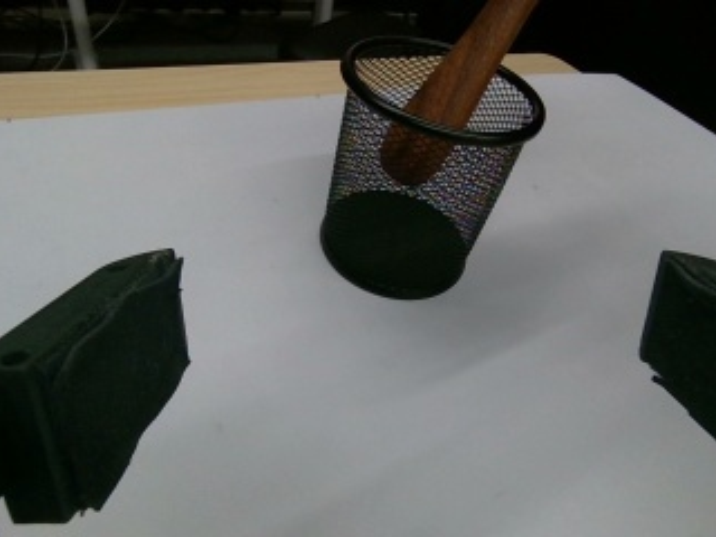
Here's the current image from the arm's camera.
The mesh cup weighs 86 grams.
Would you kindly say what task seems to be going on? The gripper seems to be putting a wooden object into a mesh cup or taking it out.
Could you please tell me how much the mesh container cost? Sorry, I can't tell.
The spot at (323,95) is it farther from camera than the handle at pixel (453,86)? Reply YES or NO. YES
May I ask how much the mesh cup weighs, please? The mesh cup weighs 86 grams.
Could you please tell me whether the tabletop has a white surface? Yes, the tabletop has a white surface.
